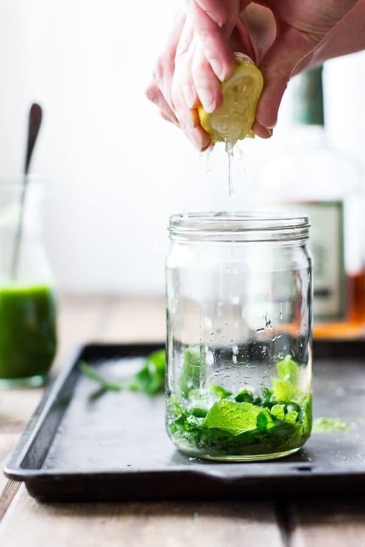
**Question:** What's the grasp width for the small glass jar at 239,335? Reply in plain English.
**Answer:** My estimate is 80 millimeters.

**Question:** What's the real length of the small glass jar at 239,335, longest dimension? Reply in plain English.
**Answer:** It's 139 millimeters long.

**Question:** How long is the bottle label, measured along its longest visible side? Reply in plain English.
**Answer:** It measures roughly 100 millimeters.

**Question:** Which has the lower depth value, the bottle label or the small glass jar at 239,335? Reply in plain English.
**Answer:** Closer: the small glass jar

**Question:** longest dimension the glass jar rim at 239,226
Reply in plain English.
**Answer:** It's about 77 millimeters long.

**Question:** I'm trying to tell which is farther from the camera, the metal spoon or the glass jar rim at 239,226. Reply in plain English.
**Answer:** The metal spoon is deeper.

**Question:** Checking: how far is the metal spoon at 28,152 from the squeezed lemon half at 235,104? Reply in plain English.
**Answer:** They're about 229 millimeters apart.

